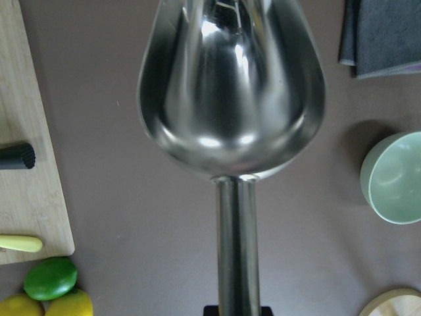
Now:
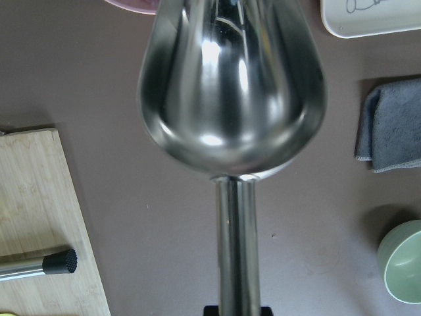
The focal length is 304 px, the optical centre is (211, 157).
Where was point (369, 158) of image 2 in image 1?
[353, 62]
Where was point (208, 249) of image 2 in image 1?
hidden
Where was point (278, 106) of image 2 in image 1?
moved
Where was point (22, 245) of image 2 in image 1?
out of view
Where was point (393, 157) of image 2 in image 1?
[377, 62]
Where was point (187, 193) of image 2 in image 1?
hidden
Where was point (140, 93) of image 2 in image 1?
on the gripper
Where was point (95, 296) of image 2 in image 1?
[55, 207]
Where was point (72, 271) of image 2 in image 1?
[30, 167]
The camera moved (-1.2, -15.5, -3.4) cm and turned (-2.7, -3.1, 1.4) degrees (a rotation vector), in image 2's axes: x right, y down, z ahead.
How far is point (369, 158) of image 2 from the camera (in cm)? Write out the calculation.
Match in image 1: (353, 62)
Lens distortion: small
Corrected for the turn = (353, 62) rotated by (2.7, 3.1, -1.4) degrees = (373, 39)
Disparity in y = 39 - 158 = -119 px
Pixels from centre = 39 - 157 = -118 px
Depth = (focal length · move down - pixels from centre · move ahead) / disparity = (304 · (-15.5) - (-118) · (-3.4)) / (-119) = (-4712 - 401.2) / (-119) = -5113.2 / (-119) = 43.0 cm
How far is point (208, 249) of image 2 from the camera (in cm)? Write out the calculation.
Match in image 1: hidden, so can't triangulate
Estimated depth ≈ 46.2 cm
